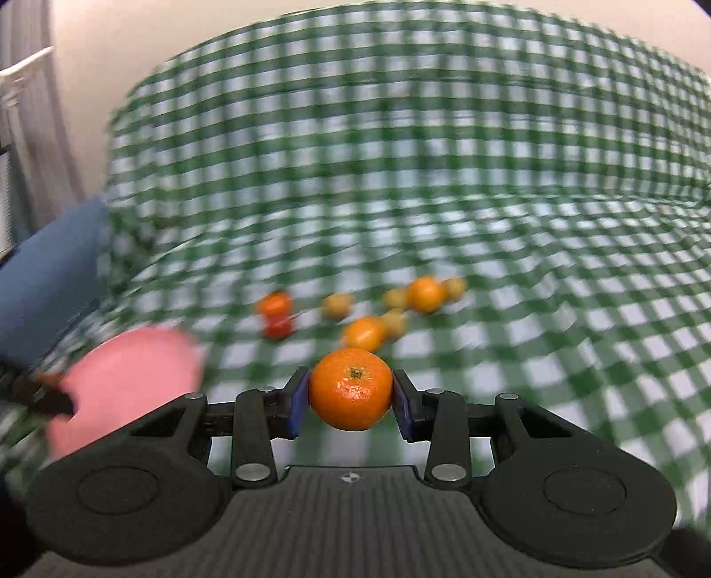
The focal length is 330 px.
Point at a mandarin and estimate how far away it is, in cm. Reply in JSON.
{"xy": [350, 388], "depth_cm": 11.8}
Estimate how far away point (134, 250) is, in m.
0.511
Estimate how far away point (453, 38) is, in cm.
47.2
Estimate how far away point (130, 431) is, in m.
0.065
